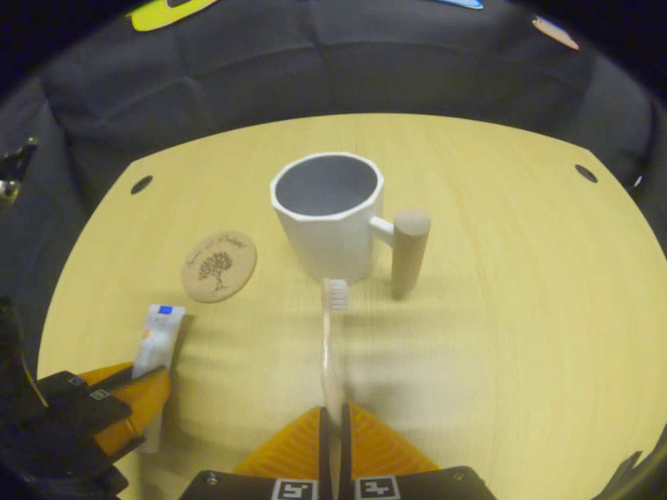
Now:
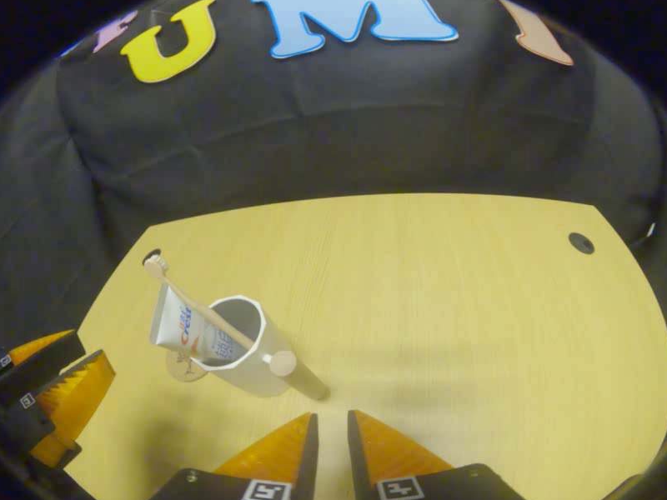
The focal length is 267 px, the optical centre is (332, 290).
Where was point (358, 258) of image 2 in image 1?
[399, 167]
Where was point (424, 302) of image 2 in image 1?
[477, 205]
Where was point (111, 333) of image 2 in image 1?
[97, 278]
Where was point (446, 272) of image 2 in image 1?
[486, 183]
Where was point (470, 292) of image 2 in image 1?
[512, 200]
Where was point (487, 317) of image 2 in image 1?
[532, 222]
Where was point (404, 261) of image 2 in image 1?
[445, 171]
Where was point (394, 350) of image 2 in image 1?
[465, 245]
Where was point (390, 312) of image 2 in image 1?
[449, 212]
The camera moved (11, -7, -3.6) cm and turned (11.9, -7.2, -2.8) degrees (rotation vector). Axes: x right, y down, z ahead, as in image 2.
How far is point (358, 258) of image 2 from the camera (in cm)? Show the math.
Same point in image 1: (399, 167)
Lens distortion: too large to triangulate
Depth: about 39.5 cm
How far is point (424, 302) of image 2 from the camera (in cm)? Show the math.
Same point in image 1: (477, 205)
Lens distortion: too large to triangulate
Depth: about 31.7 cm
